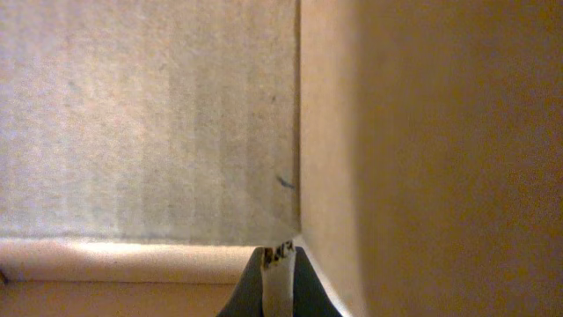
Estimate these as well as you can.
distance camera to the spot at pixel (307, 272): 7 cm
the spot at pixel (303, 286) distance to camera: 7 cm
